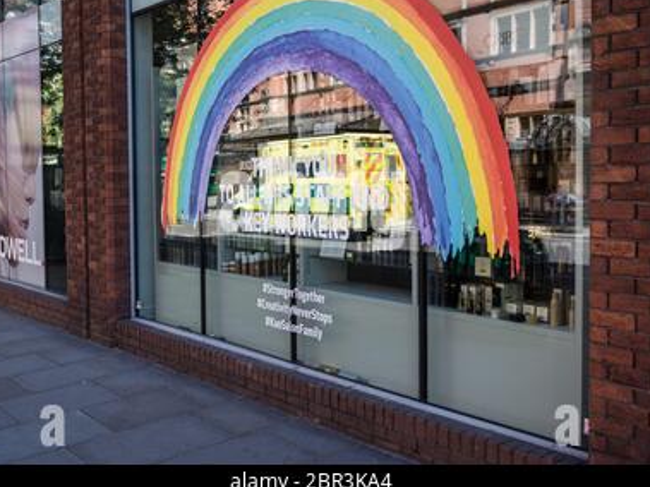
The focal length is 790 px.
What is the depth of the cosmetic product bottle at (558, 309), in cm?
407.4
